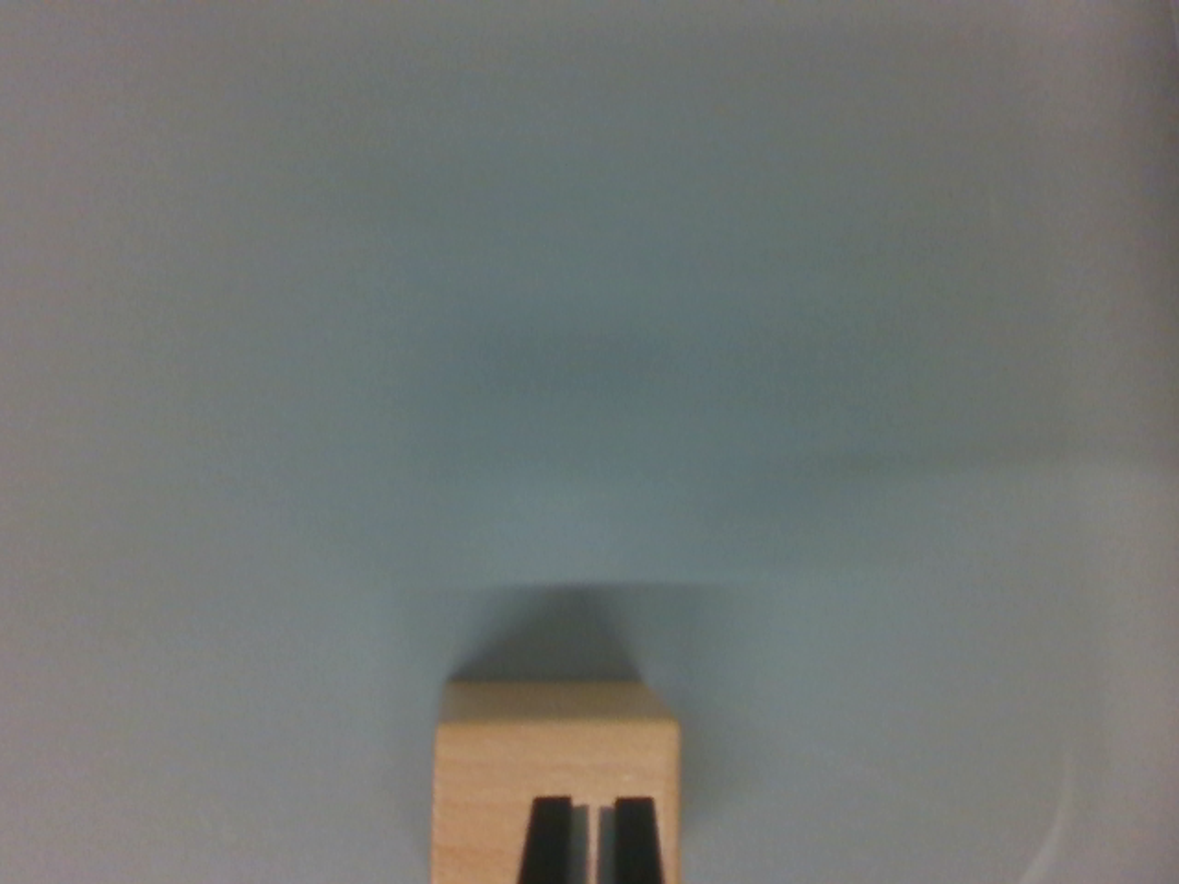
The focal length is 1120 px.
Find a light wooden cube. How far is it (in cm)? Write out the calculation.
Pixel: (595, 744)
Endpoints: (433, 782), (678, 782)
Size in pixels = 678 − 433 = 245 px
Physical size ≈ 4.4 cm
Distance = focal length × physical size ÷ size in pixels = 1120 × 4.4 ÷ 245 = 20.1 cm
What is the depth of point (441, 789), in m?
0.200
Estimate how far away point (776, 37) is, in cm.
25.3
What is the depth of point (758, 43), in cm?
25.2
